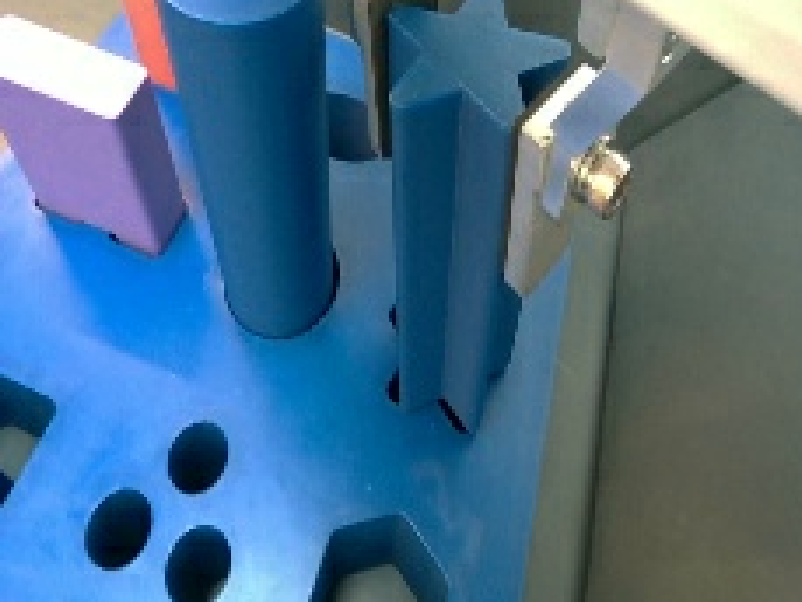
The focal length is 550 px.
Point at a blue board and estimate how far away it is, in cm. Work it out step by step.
Position in the image: (131, 351)
Opposite edges: (47, 418), (544, 418)
Span in pixels = 544 - 47 = 497 px
Actual span ~ 16.8 cm
Depth = focal length * actual span / span in pixels = 550 * 16.8 / 497 = 18.6 cm
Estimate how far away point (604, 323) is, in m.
0.28
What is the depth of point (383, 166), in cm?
24.2
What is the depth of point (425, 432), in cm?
19.1
